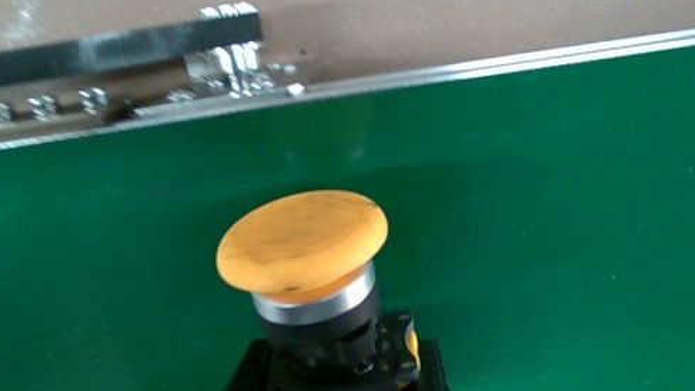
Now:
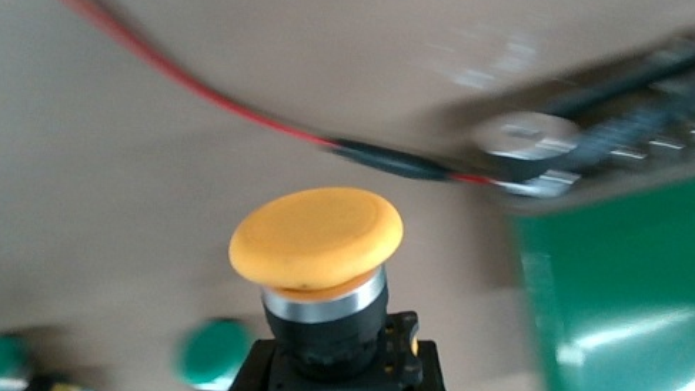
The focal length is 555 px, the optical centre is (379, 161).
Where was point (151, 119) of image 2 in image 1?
out of view
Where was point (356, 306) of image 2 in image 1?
moved
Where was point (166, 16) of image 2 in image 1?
out of view
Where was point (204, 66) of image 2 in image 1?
out of view
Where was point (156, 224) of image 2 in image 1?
out of view
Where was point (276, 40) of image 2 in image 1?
out of view
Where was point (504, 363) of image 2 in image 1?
out of view
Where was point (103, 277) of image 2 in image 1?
out of view
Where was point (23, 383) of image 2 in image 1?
out of view
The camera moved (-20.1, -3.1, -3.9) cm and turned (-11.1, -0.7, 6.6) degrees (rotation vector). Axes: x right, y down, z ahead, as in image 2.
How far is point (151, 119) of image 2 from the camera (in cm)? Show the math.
In image 1: out of view, so can't triangulate
Depth by eye ≈ 24.0 cm
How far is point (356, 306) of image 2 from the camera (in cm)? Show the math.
In image 1: it moved, so can't triangulate
Depth by eye ≈ 11.9 cm
